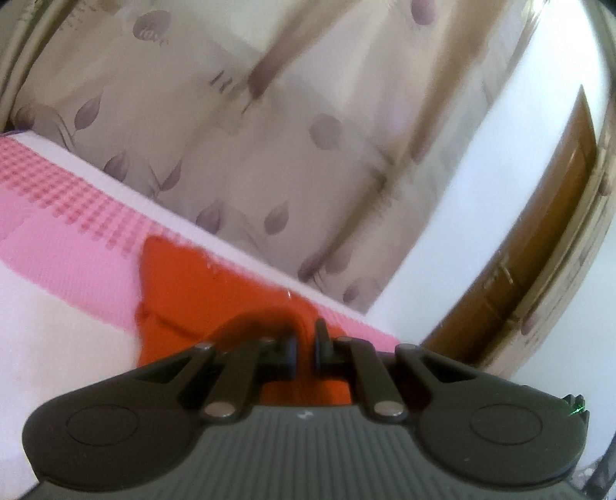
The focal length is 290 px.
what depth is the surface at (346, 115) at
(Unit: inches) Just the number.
22.3

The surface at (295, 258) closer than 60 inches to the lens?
Yes.

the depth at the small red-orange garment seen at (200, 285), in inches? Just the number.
16.5

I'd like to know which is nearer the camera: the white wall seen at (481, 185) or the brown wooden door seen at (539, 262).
white wall

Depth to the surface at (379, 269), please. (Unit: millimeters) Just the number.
804

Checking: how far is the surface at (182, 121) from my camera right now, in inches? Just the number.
19.2

